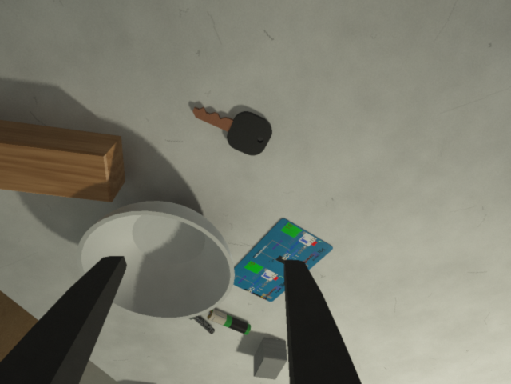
Q1. Compared with the jaws, is the spot at pixel x=483, y=106 on the left or the right? Return JSON.
A1. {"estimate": "right"}

Q2. Along the viewing direction, how far away is the bowl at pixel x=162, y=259, in mm? Return JSON.
A2. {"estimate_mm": 266}

Q3. The bolt within 500 millimetres of the fingers' ends? Return JSON.
A3. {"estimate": true}

